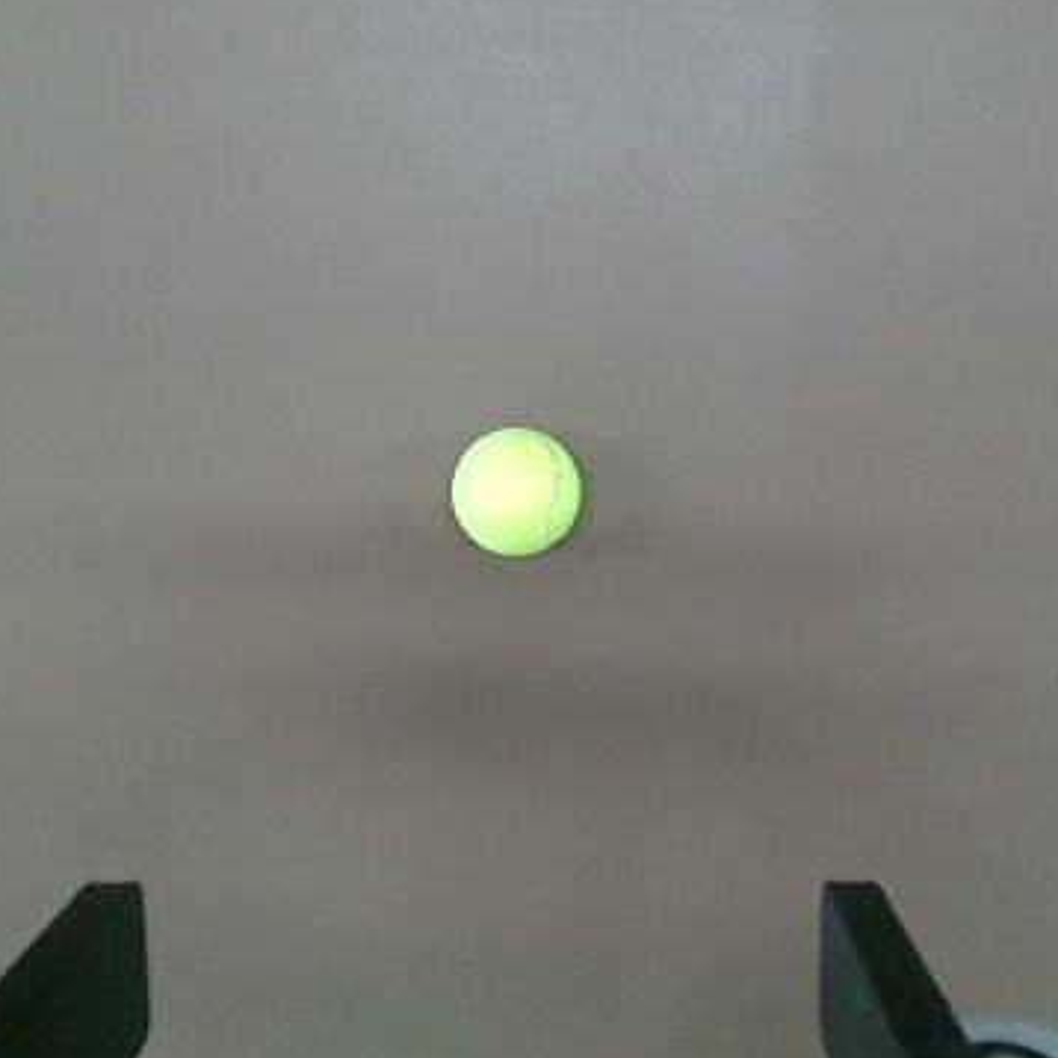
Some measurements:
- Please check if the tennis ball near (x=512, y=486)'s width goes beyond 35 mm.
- yes
